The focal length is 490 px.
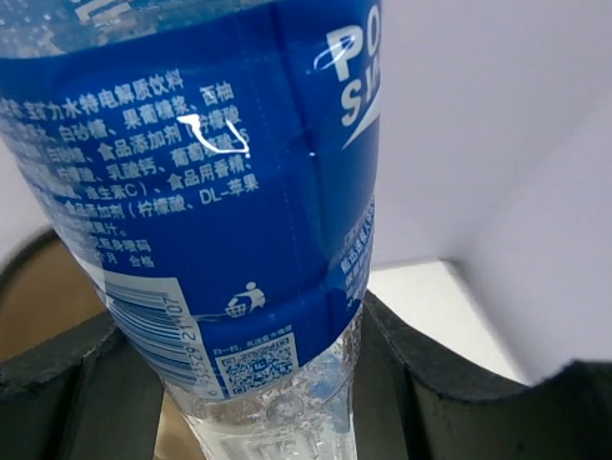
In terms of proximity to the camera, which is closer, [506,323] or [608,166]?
[608,166]

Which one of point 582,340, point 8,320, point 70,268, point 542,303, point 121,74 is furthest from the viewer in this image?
point 542,303

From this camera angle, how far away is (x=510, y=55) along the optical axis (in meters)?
0.478

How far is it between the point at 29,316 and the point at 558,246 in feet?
2.096

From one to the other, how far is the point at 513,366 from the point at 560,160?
283 mm

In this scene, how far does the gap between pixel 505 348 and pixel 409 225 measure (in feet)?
0.753

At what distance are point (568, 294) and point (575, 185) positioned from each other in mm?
145

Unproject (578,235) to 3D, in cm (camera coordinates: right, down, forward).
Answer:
(35.2, 0.8, 64.9)

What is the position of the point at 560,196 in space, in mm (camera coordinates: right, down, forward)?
(337, -44, 668)

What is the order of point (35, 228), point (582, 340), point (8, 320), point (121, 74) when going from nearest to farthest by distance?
point (121, 74) < point (8, 320) < point (35, 228) < point (582, 340)

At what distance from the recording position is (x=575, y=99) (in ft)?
1.872

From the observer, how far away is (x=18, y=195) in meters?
0.388

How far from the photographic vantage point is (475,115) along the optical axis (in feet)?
1.734

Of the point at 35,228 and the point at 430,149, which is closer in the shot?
the point at 35,228

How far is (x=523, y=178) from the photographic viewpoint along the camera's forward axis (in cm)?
66.6

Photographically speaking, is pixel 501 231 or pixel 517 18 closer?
pixel 517 18

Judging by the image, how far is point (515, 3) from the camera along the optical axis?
1.412ft

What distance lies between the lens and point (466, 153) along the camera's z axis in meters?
0.574

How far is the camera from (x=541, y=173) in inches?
26.29

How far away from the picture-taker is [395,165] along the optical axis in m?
0.544

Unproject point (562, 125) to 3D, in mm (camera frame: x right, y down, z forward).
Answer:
(308, -125, 604)

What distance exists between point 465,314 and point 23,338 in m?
0.589

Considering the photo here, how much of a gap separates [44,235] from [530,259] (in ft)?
2.095
